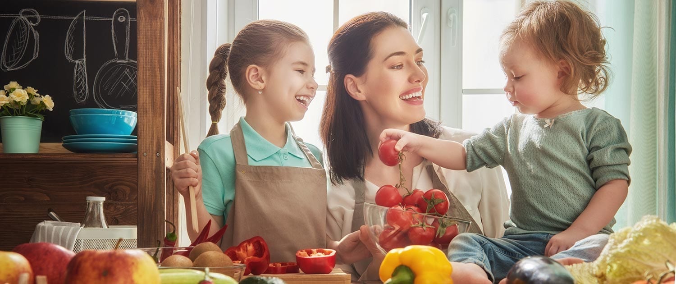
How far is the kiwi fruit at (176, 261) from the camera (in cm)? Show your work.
Edge pixels: (160, 263), (193, 263)
Physical size ≈ 5.6 cm
Size in pixels = 193 - 160 = 33 px
Focal length ≈ 600 px
Depth = focal length × physical size / size in pixels = 600 × 5.6 / 33 = 101.8 cm
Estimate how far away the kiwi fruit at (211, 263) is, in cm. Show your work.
Edge pixels: (195, 257), (233, 266)
Physical size ≈ 6.7 cm
Size in pixels = √((233 - 195)² + (266 - 257)²) = 39 px
Depth = focal length × physical size / size in pixels = 600 × 6.7 / 39 = 103.1 cm
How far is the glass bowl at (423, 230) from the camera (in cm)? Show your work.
Edge pixels: (363, 213), (467, 231)
Physical size ≈ 20.8 cm
Size in pixels = √((467 - 363)² + (231 - 213)²) = 106 px
Depth = focal length × physical size / size in pixels = 600 × 20.8 / 106 = 117.7 cm
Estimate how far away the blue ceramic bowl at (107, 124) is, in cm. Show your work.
Edge pixels: (71, 123), (136, 124)
Physical size ≈ 18.8 cm
Size in pixels = √((136 - 71)² + (124 - 123)²) = 65 px
Depth = focal length × physical size / size in pixels = 600 × 18.8 / 65 = 173.5 cm
